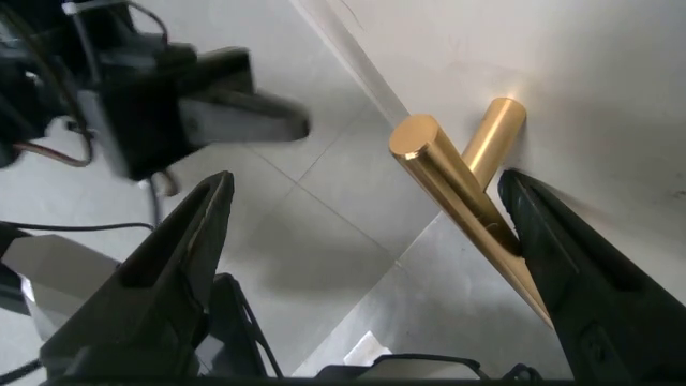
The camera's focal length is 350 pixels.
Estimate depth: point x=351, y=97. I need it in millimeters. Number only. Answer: 580
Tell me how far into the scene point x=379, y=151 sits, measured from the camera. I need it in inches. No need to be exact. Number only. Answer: 27
